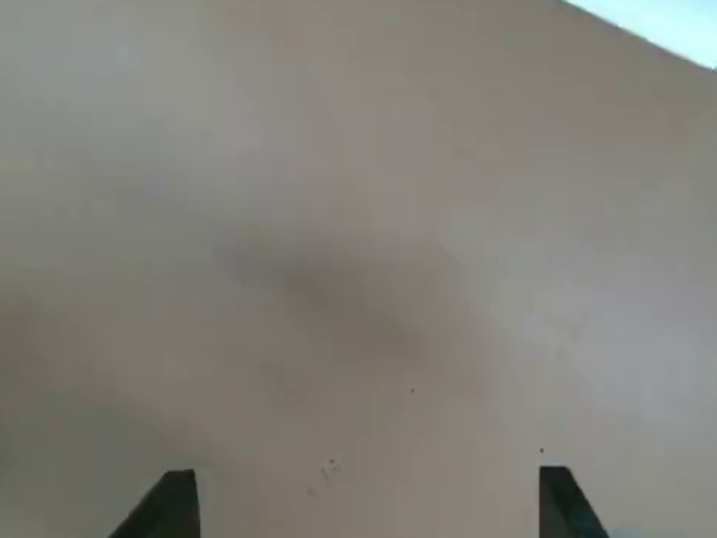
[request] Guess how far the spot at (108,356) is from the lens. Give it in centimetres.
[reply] 47.0 centimeters
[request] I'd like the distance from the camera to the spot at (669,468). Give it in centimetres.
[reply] 38.7 centimeters
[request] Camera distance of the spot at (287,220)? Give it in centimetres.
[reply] 44.6 centimeters
